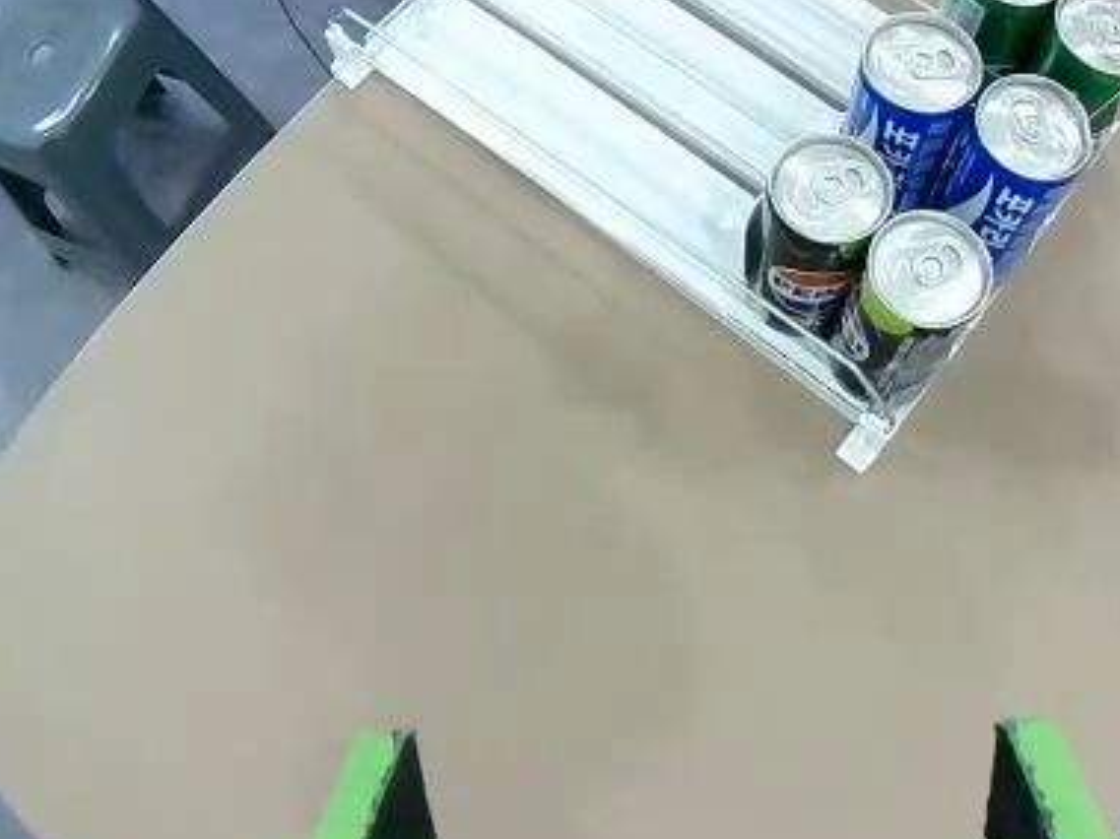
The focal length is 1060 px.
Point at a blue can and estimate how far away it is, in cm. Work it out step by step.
Position in the image: (920, 69)
Opposite edges: (854, 85), (959, 131)
Size in pixels = √((959 − 854)² + (131 − 85)²) = 115 px
True size ≈ 4.9 cm
Distance = focal length × true size ÷ size in pixels = 1060 × 4.9 ÷ 115 = 45.2 cm
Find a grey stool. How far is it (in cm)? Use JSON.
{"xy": [78, 51], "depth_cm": 111.3}
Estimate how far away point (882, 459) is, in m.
0.525
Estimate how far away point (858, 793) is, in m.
0.482
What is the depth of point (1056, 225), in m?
0.564
